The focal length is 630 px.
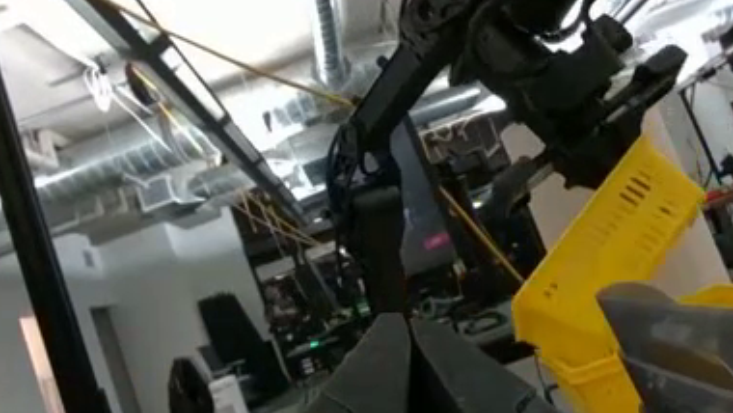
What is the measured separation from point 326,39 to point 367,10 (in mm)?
359

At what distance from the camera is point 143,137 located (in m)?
4.021

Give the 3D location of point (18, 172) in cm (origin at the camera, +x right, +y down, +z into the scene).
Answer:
(-42.7, -4.1, 75.4)

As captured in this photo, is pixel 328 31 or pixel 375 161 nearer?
pixel 375 161

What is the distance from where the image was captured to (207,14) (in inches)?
129.79

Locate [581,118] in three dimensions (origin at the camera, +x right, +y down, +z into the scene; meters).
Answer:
(0.168, -0.068, 0.495)

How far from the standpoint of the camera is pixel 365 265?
2.370 ft

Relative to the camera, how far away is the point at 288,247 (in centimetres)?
480.2

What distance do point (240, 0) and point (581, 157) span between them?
3088 millimetres

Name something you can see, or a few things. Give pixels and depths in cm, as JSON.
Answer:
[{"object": "tilted yellow basket", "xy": [589, 259], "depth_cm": 49.1}]

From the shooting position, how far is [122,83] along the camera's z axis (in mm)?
3513

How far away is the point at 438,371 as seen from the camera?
8.2 centimetres

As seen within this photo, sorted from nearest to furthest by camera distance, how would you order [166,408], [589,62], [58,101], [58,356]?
[589,62] → [58,356] → [58,101] → [166,408]

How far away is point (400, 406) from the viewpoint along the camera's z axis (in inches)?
2.78

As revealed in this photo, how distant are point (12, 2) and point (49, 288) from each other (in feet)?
8.012

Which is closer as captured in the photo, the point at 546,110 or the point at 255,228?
the point at 546,110

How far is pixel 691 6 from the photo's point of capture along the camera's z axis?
15.010ft
